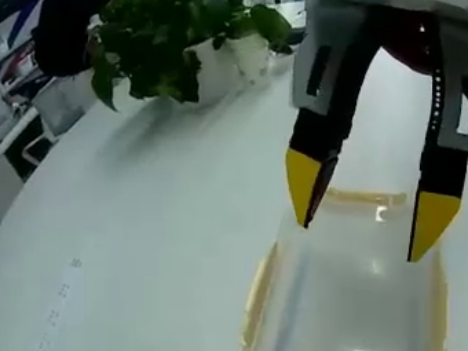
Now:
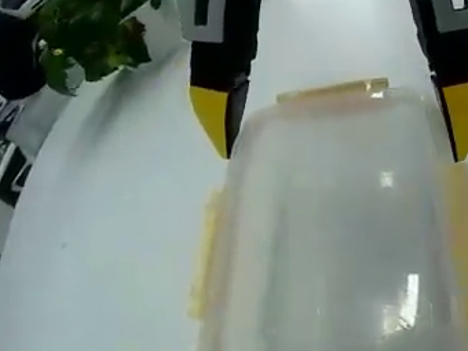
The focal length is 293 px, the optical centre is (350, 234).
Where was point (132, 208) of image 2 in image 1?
[161, 260]
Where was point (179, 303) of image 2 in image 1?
out of view
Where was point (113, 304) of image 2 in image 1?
[129, 348]
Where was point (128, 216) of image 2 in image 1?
[156, 267]
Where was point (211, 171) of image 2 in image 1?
[251, 257]
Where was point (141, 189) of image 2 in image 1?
[172, 244]
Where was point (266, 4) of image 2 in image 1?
hidden
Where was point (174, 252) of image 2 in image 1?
[205, 324]
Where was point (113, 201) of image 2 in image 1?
[139, 242]
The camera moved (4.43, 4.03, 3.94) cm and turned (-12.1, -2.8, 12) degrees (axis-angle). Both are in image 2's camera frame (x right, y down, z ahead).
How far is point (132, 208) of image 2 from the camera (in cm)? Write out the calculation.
Match in image 1: (161, 260)
Lens distortion: too large to triangulate
Depth ~ 25.4 cm
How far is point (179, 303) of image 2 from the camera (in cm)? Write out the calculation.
Match in image 1: out of view, so can't triangulate
Depth ~ 19.7 cm
